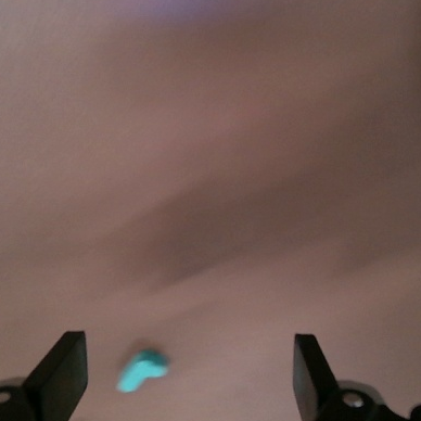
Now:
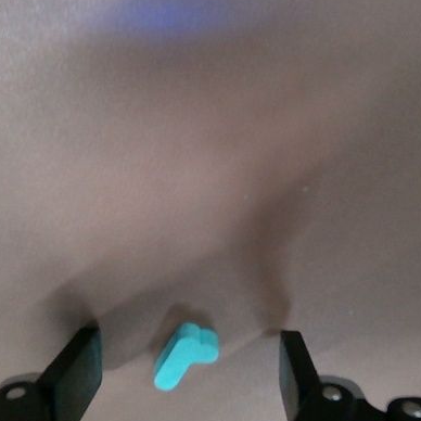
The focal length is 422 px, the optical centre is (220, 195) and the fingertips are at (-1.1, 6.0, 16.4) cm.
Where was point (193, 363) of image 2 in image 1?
[147, 376]
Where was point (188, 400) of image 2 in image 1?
[141, 399]
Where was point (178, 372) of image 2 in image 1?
[135, 381]
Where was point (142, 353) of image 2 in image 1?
[108, 368]
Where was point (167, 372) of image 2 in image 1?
[126, 381]
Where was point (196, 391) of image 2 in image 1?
[149, 393]
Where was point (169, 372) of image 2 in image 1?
[128, 381]
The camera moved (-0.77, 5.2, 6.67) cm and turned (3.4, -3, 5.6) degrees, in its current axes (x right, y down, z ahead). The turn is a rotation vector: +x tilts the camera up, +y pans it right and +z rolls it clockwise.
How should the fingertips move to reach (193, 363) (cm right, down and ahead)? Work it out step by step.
In image 1: (147, 376)
Lens distortion: small
Corrected for the turn = (147, 376) rotated by (-3.4, 3, -5.6) degrees = (187, 410)
Parallax in y = 410 - 363 = 47 px
Pixels from centre = 410 - 195 = 215 px
Depth = (focal length * move down - pixels from centre * move ahead) / parallax = (422 * 5.2 - 215 * 6.67) / 47 = (2194.4 - 1434.05) / 47 = 760.35 / 47 = 16.2 cm
Right of the camera = (x - centre x) * depth / focal length = (193 - 220) * 16.2 / 422 = -1.0 cm
Down from the camera = (y - centre y) * depth / focal length = (363 - 195) * 16.2 / 422 = 6.4 cm
From the fingertips = (right, down, depth) - fingertips = (-1.0, 6.4, 16.2) - (-1.1, 6.0, 16.4) = (0.1, 0.4, -0.2) cm
Between the fingers? yes
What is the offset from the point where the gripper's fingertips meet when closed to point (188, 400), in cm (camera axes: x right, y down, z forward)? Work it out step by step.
In image 1: (141, 399)
Lens distortion: small
Corrected for the turn = (141, 399) rotated by (-3.4, 3, -5.6) degrees = (183, 435)
Parallax in y = 435 - 400 = 35 px
Pixels from centre = 435 - 195 = 240 px
Depth = (focal length * move down - pixels from centre * move ahead) / parallax = (422 * 5.2 - 240 * 6.67) / 35 = (2194.4 - 1600.8) / 35 = 593.6 / 35 = 17.0 cm
Right of the camera = (x - centre x) * depth / focal length = (188 - 220) * 17.0 / 422 = -1.3 cm
Down from the camera = (y - centre y) * depth / focal length = (400 - 195) * 17.0 / 422 = 8.3 cm
From the fingertips = (right, down, depth) - fingertips = (-1.3, 8.3, 17.0) - (-1.1, 6.0, 16.4) = (-0.2, 2.3, 0.6) cm
Between the fingers? no
